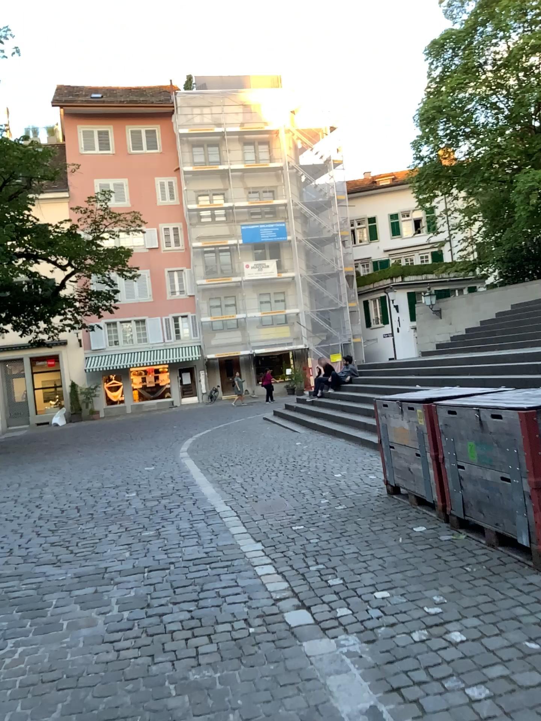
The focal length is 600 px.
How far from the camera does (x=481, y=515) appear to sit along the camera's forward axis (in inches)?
161

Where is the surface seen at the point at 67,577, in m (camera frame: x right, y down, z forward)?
(-1.40, 1.56, 4.17)

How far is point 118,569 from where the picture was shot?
13.9 feet

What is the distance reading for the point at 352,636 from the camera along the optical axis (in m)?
2.95

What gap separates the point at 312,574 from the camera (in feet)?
12.5

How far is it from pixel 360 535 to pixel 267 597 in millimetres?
1190

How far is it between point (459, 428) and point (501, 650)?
5.96 ft

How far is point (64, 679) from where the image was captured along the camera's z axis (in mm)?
2793

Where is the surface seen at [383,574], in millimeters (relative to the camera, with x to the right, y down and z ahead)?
(699, 1363, 3695)

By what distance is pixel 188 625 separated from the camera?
325cm

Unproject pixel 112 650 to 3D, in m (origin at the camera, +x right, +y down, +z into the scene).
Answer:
(-0.79, 1.50, 3.04)

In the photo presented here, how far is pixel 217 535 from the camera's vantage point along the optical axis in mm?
4828

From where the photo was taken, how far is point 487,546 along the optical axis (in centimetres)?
392

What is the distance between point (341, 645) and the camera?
9.47ft
